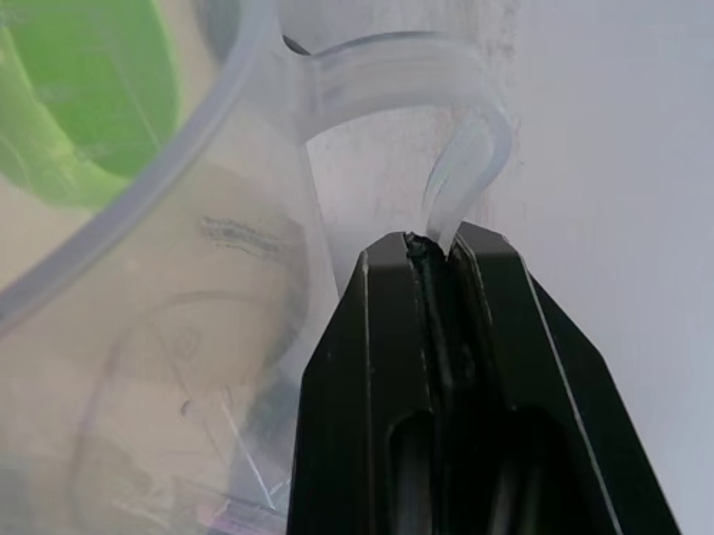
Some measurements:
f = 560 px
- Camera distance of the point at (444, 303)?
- 7.0 centimeters.
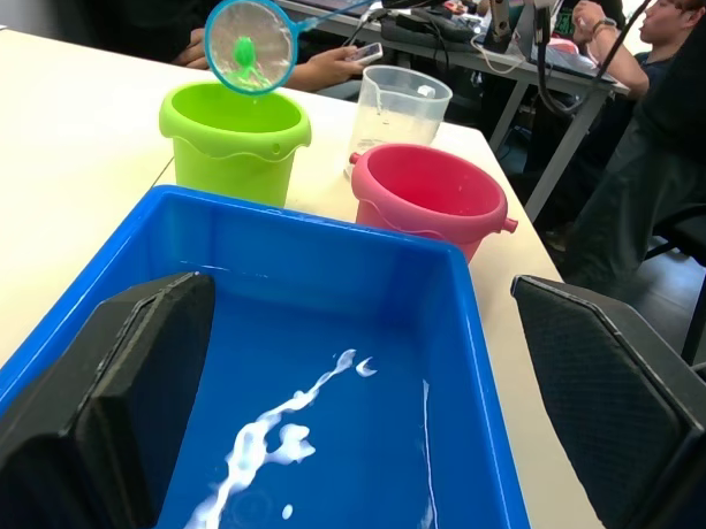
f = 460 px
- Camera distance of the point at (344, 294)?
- 28.3 centimeters.
